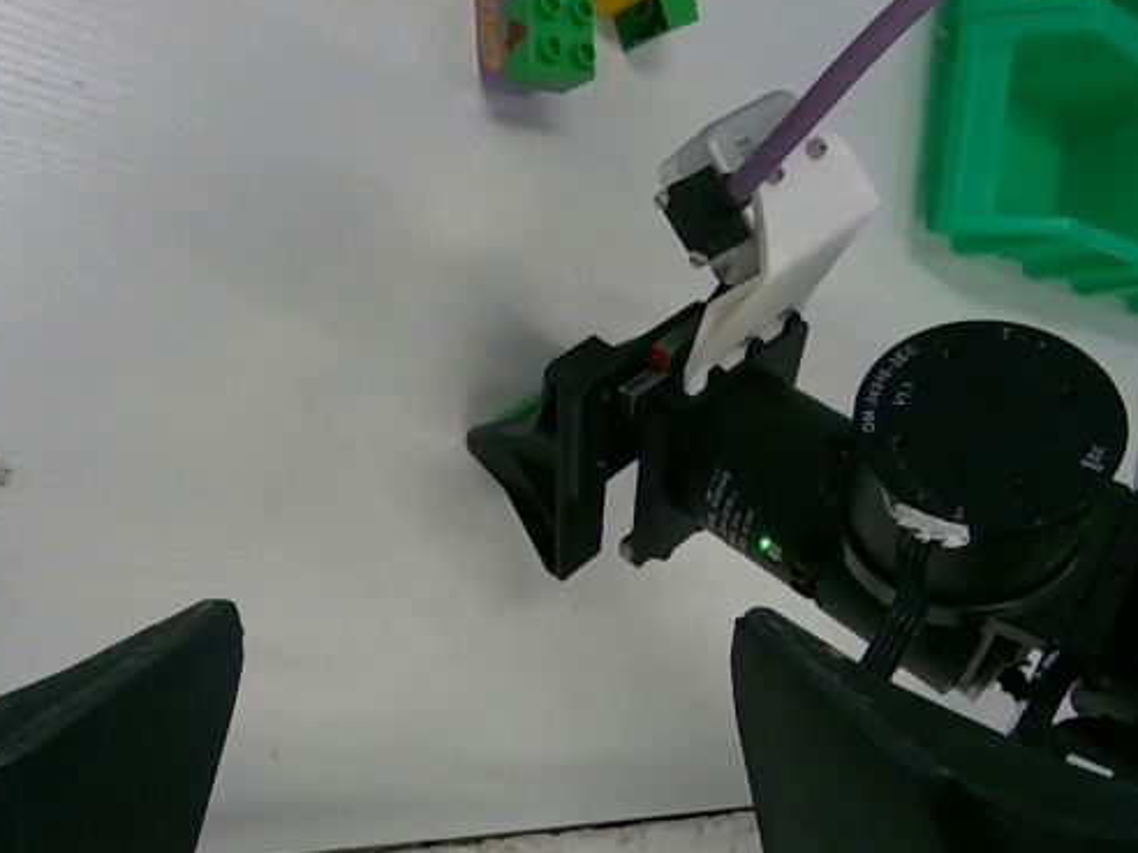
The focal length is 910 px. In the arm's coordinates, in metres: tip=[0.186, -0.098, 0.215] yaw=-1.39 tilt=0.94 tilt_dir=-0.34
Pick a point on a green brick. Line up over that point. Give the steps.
Green brick: pixel (547, 21)
Spot straight below the gripper: (169, 515)
Offset right in the image ≈ 0.133 m
Offset up in the image ≈ 0.184 m
Image right, in the arm's axes = (cos(yaw), sin(yaw)) = (cos(-1.39), sin(-1.39)) = (0.180, -0.984)
Image up, in the arm's axes = (-sin(yaw), cos(yaw)) = (0.984, 0.180)
Move = offset right * image right + offset up * image up = 0.133 * (0.180, -0.984) + 0.184 * (0.984, 0.180) = (0.205, -0.098) m
Target = tip + move = (0.186, -0.098) + (0.205, -0.098) = (0.391, -0.196) m
Distance to move = sqrt(0.205^2 + (-0.098)^2) = 0.227 m
Already lined up (within 0.02 m)? 0.227 >= 0.02, so no
